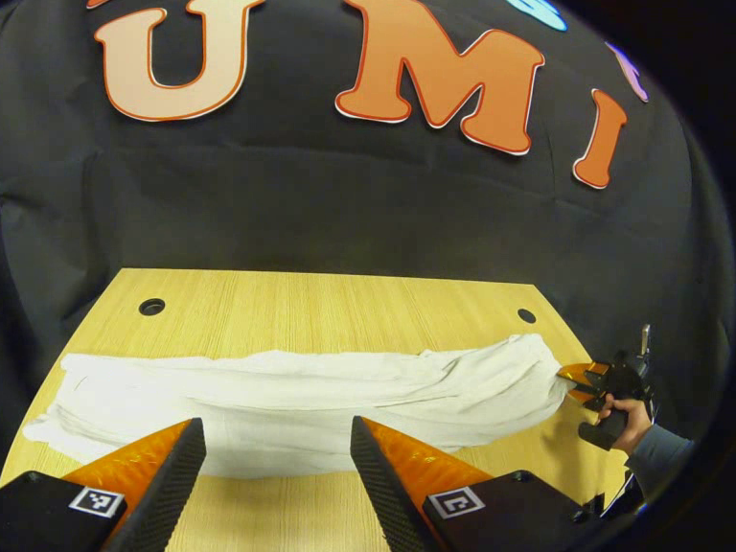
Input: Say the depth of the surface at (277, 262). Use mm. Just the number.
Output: 653
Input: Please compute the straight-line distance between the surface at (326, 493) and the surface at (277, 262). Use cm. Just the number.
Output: 52.5
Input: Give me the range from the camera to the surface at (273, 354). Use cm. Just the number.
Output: 46.8
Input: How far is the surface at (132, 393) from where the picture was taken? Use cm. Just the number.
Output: 31.8
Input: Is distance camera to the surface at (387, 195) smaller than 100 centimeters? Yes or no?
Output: yes
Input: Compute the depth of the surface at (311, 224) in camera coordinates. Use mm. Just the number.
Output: 589
